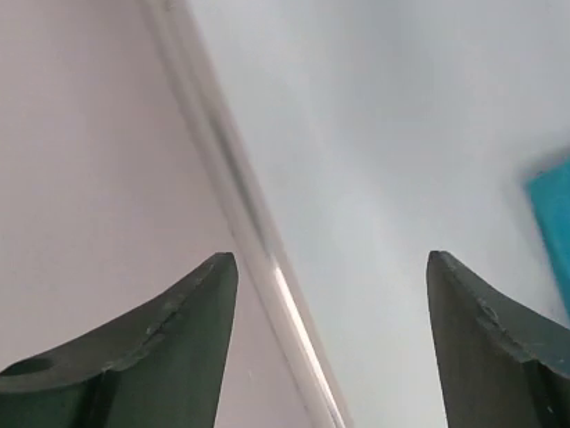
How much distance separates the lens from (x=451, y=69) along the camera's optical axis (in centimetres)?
20.5

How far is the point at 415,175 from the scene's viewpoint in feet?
0.755

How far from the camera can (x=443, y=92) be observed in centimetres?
21.0

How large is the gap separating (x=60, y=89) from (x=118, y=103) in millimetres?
34

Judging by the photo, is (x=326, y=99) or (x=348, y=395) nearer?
(x=326, y=99)

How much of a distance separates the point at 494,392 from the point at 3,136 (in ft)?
0.898

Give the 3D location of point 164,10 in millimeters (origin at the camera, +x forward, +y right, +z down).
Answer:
(307, -68, -115)

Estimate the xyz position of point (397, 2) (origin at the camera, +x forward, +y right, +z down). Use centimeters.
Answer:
(20.9, 4.4, -8.5)

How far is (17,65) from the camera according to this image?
11.72 inches

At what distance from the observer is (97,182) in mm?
314

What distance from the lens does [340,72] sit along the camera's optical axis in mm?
236

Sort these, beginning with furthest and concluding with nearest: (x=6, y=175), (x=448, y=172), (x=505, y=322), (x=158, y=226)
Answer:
(x=158, y=226), (x=6, y=175), (x=448, y=172), (x=505, y=322)

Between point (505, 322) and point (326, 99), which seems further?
point (326, 99)

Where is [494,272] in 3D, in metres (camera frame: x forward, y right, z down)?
(0.224, 0.089, 0.025)

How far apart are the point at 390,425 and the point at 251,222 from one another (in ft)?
0.448

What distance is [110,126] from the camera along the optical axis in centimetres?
32.6

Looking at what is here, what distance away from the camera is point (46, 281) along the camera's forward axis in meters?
0.281

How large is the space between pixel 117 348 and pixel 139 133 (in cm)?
27.0

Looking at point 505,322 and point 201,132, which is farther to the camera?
point 201,132

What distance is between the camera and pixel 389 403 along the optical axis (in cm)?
28.5

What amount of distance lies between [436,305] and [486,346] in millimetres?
44

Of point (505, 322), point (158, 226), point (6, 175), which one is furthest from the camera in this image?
point (158, 226)

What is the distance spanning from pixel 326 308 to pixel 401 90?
0.408ft
